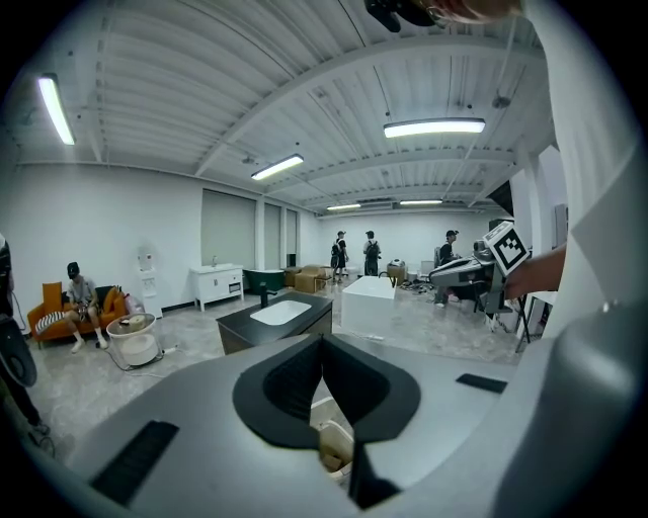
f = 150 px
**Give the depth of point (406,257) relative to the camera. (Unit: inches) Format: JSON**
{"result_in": 199.1}

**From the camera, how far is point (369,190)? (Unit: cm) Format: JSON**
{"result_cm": 419.5}

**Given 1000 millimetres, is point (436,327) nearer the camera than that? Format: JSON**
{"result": false}

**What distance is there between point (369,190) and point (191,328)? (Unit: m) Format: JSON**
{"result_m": 5.188}

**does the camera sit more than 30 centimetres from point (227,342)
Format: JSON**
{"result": true}

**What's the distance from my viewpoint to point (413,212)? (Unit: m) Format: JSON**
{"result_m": 4.819}

